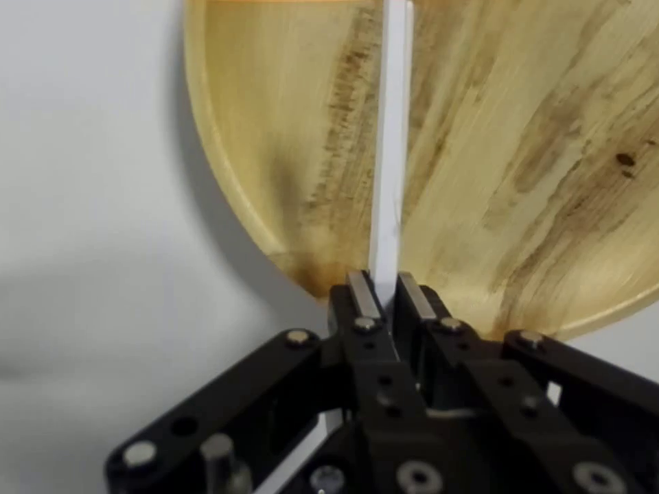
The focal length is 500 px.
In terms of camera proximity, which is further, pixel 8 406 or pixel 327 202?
pixel 8 406

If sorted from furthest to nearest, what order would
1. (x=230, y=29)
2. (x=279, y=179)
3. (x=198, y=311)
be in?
(x=198, y=311)
(x=279, y=179)
(x=230, y=29)

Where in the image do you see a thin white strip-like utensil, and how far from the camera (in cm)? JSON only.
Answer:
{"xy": [392, 151], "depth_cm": 16.5}

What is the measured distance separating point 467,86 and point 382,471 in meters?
0.190

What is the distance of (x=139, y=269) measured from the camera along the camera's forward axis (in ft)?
0.865

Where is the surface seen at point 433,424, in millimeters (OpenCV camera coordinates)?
(18, 32, 91)

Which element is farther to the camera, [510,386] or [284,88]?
[284,88]

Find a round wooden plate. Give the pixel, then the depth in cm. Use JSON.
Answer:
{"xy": [514, 172], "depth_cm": 23.8}

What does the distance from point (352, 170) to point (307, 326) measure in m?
0.100

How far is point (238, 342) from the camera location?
11.24 inches

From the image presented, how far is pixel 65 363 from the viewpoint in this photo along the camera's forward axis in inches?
10.84

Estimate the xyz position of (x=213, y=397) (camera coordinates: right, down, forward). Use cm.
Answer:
(-2.3, 3.0, 9.9)

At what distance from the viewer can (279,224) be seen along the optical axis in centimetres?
23.1

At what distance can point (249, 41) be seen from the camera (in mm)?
216

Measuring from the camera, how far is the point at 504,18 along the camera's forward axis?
21.7 cm

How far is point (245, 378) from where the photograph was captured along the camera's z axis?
10.6 centimetres

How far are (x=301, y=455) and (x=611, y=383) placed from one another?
238mm

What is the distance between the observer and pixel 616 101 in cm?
22.7

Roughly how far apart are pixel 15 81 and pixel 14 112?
1.4 cm
